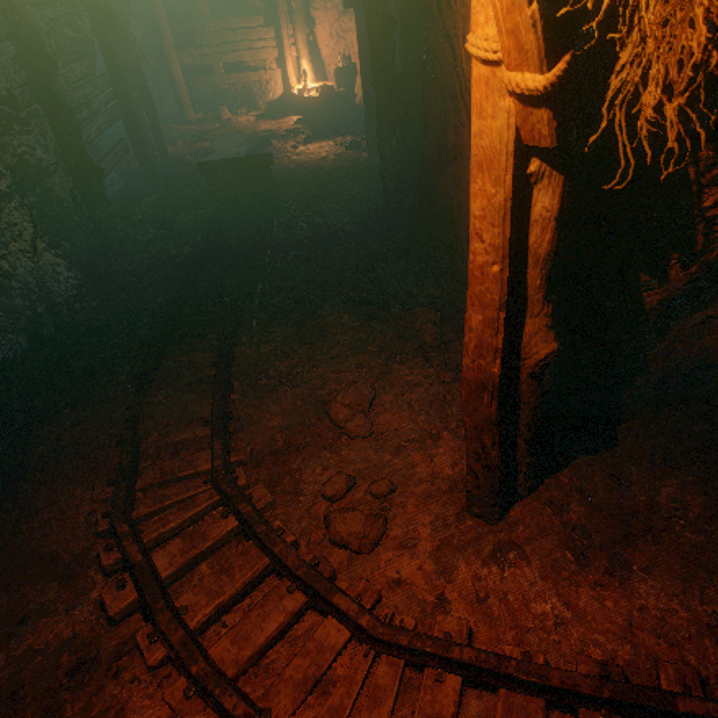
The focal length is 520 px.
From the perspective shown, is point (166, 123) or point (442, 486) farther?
point (166, 123)

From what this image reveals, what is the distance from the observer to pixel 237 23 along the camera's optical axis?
13110 mm

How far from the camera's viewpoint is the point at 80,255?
298 inches

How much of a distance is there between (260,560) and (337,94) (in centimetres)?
1229

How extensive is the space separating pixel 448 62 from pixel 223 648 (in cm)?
519

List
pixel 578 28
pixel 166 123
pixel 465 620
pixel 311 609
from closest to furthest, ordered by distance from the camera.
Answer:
pixel 578 28
pixel 465 620
pixel 311 609
pixel 166 123

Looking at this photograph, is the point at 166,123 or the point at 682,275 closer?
the point at 682,275

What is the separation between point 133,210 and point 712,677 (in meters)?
9.62

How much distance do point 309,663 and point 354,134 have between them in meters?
11.0

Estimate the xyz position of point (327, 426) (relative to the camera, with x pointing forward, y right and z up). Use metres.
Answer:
(4.52, -0.25, -0.54)

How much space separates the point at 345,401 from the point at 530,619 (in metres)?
2.05

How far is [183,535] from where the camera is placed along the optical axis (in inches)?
152

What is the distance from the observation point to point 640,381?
4097mm

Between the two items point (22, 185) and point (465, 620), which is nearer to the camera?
point (465, 620)

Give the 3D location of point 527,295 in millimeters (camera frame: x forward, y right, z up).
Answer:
(2615, 872, 335)

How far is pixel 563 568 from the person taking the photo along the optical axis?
3358 millimetres

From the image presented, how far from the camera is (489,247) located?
7.76 feet

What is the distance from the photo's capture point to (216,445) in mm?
4350

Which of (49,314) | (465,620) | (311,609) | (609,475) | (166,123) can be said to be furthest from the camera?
(166,123)

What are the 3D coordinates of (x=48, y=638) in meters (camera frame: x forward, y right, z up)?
(3.59, -1.92, -1.72)

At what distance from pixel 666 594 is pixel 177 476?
11.4ft

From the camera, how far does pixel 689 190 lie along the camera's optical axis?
267 centimetres

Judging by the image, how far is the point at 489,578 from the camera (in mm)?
3374
